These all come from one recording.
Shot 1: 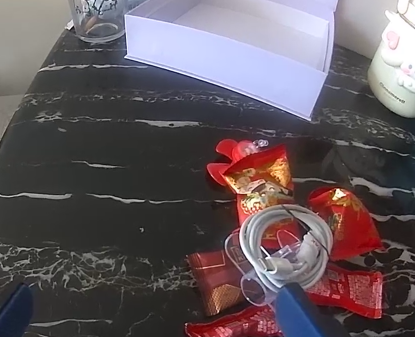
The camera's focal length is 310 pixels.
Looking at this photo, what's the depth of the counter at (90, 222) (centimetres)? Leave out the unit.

20.8

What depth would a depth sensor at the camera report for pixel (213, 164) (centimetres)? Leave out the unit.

24.4

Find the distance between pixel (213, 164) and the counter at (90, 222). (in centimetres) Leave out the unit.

10.4

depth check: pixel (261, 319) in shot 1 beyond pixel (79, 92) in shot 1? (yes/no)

no

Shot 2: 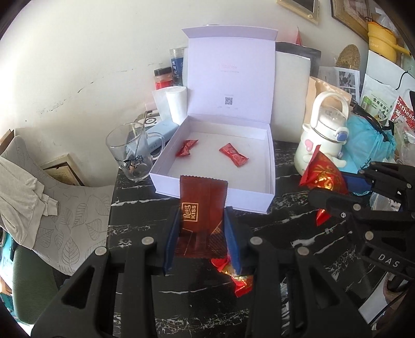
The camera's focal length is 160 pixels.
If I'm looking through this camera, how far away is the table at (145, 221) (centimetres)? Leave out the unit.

27.1

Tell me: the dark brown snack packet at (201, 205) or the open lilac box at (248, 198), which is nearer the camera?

dark brown snack packet

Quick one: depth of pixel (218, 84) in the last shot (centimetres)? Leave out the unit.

36.1

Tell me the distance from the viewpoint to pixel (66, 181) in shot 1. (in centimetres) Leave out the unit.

22.6

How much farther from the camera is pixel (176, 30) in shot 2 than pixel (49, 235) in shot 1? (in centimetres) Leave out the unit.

18.6

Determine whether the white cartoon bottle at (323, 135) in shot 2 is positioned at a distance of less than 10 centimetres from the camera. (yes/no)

no

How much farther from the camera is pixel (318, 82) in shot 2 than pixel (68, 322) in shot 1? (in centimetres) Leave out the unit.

12.3

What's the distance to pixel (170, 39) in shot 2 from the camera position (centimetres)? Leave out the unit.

40.3

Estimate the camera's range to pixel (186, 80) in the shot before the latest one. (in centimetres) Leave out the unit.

32.4

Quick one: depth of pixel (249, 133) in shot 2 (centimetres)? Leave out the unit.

40.6

